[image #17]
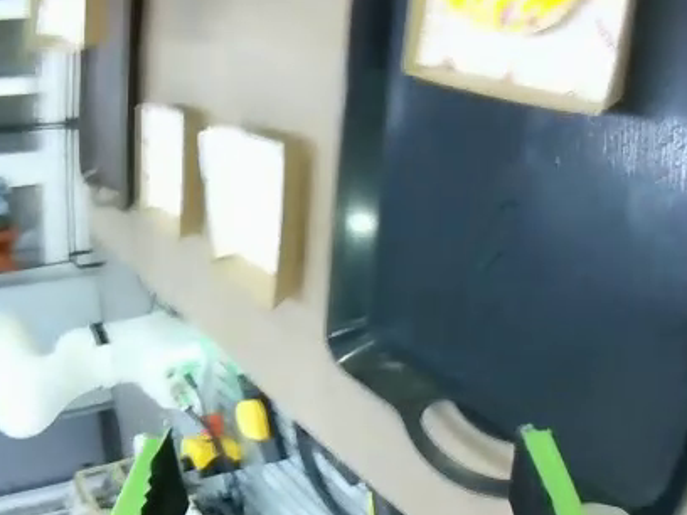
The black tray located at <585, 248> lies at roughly 11.8 inches from the camera.
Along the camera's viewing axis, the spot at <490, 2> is 11.0 inches out.
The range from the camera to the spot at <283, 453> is 34.7 inches.
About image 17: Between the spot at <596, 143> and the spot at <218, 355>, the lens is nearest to the spot at <596, 143>.
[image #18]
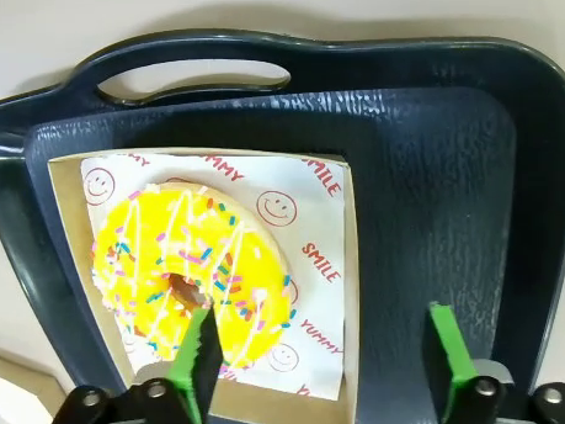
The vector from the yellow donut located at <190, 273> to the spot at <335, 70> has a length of 3.8 inches.
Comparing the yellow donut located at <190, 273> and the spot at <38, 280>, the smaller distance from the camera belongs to the yellow donut located at <190, 273>.
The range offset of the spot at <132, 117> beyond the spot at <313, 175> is 1.1 inches.
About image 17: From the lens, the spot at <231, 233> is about 23.3 inches away.
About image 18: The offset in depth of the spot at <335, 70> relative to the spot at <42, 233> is -3.8 inches.
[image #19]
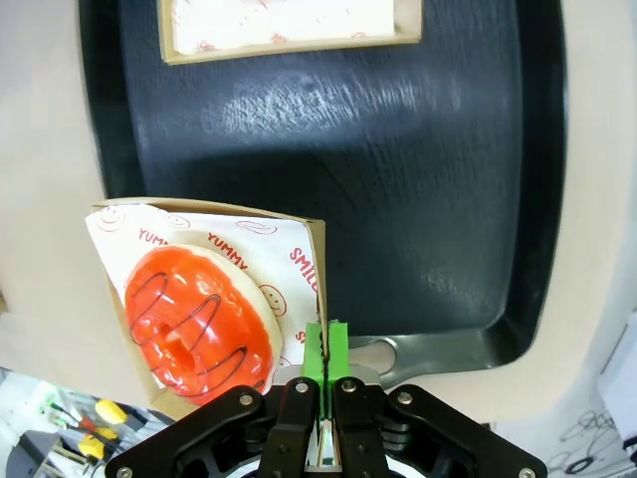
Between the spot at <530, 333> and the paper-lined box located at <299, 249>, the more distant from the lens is the spot at <530, 333>.
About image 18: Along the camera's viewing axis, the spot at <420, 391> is 8.7 inches out.
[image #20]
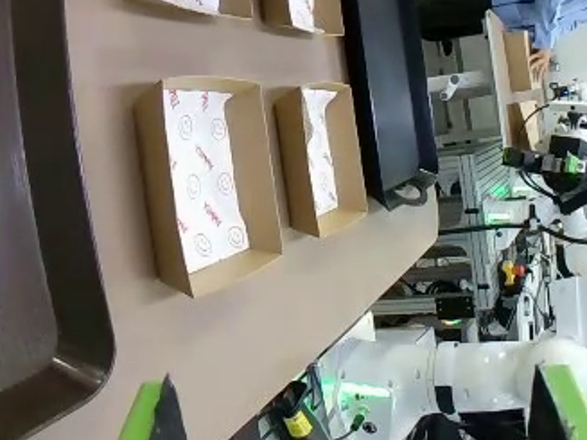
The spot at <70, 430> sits 13.8 inches from the camera.
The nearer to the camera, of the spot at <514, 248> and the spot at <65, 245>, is the spot at <65, 245>.
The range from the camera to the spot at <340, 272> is 29.0 inches.
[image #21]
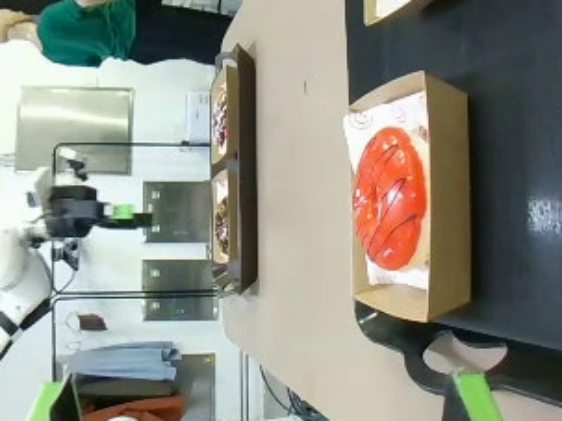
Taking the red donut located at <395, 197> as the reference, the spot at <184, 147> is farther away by 155.4 inches.
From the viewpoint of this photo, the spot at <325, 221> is 26.1 inches away.
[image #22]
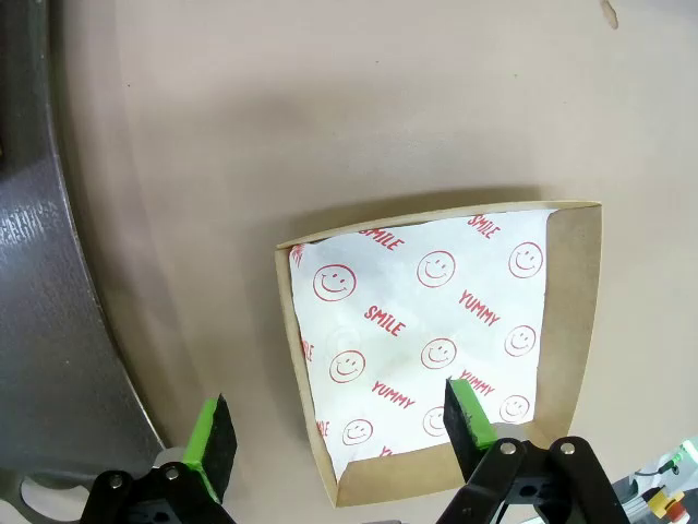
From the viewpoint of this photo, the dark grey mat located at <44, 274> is 6.1 inches away.
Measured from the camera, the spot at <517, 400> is 7.9 inches away.
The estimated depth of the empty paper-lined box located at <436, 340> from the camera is 7.2 inches.
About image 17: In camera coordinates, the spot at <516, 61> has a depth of 11.7 inches.
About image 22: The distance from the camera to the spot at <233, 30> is 5.4 inches.
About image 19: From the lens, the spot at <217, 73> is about 7.6 inches away.
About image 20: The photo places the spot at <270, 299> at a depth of 23.0 inches.
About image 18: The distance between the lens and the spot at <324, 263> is 7.1 inches.
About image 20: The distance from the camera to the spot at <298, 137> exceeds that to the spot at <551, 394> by 19.5 inches.
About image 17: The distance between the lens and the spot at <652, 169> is 10.3 inches.
